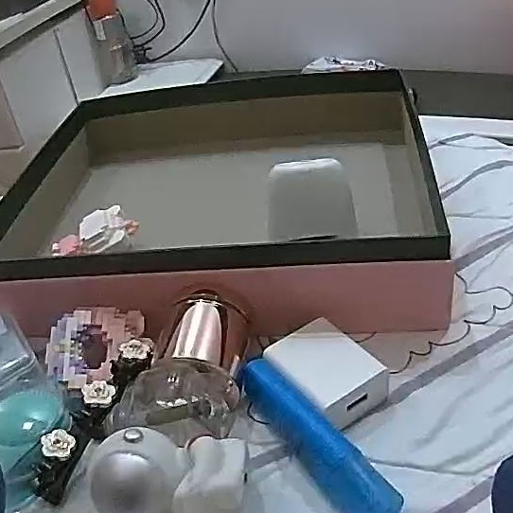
Reading this photo right to left, which comes first, the silver ball or the blue tube? Format: JSON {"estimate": "the blue tube"}
Using top-left origin pixel coordinates, which of the silver ball or the rose-gold bottle @ (203,330) has the maximum vertical coordinate? Format: JSON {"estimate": "the silver ball"}
Compared with the spot now at the image centre, does the silver ball slip out of the picture earlier or later when the camera turns right? Format: JSON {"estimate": "earlier"}
If we want the blue tube and the rose-gold bottle @ (203,330) less likely to touch, which way should the rose-gold bottle @ (203,330) be nudged sideways in the picture, left or right? Format: JSON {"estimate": "left"}
If the rose-gold bottle @ (203,330) were nudged slightly to the right in the image, would the gap between it and the white charger in the photo shrink? Format: JSON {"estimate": "yes"}
